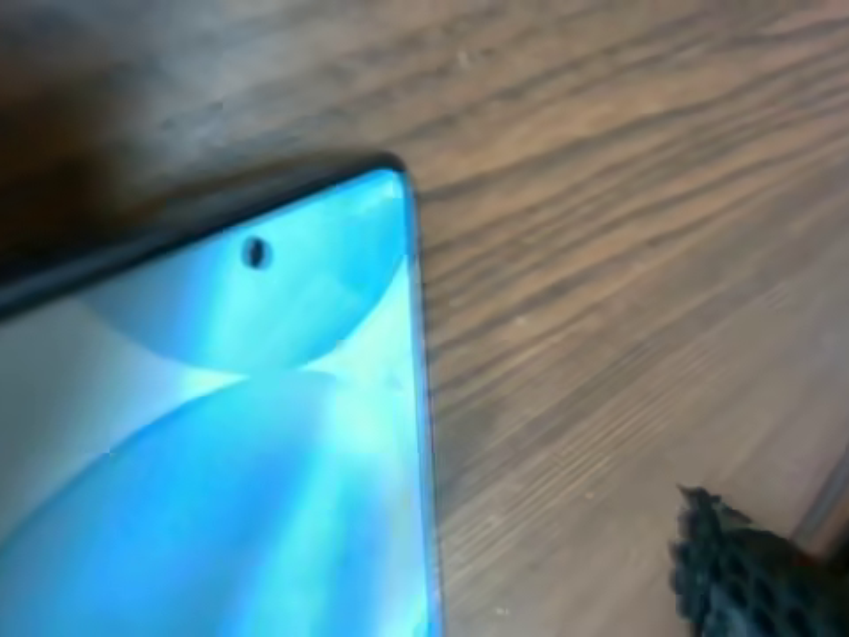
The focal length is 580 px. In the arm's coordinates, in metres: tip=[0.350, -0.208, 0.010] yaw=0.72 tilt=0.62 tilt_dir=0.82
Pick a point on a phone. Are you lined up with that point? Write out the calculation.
Phone: pixel (160, 457)
Spot straight below the gripper: (385, 462)
Gap right in the image ≈ -0.037 m
Gap up in the image ≈ 0.019 m
Image right, in the arm's axes = (cos(yaw), sin(yaw)) = (cos(0.72), sin(0.72)) = (0.752, 0.659)
Image up, in the arm's axes = (-sin(yaw), cos(yaw)) = (-0.659, 0.752)
Move = gap right × image right + gap up × image up = -0.037 × (0.752, 0.659) + 0.019 × (-0.659, 0.752) = (-0.040, -0.010) m
Target = tip + move = (0.350, -0.208) + (-0.040, -0.010) = (0.310, -0.218) m
Distance to move = √((-0.040)² + (-0.010)²) = 0.041 m
Lined up (within 0.02 m)? 0.041 ≥ 0.02, so no
